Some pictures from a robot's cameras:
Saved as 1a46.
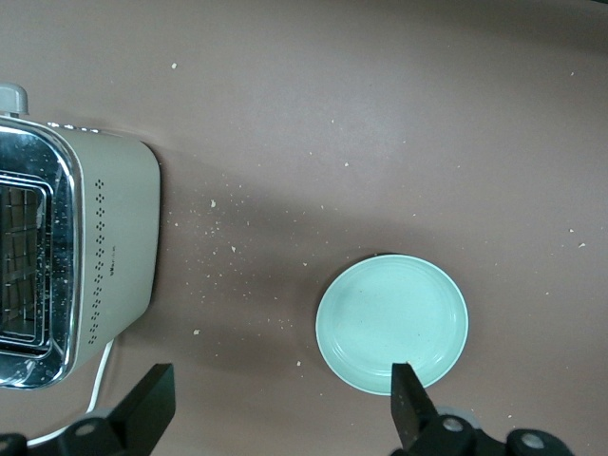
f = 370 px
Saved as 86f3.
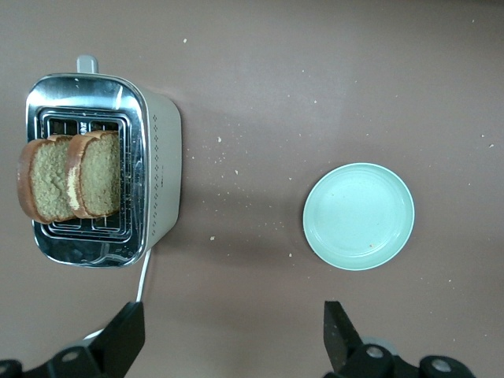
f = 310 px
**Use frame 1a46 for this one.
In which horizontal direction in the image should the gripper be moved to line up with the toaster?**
Left

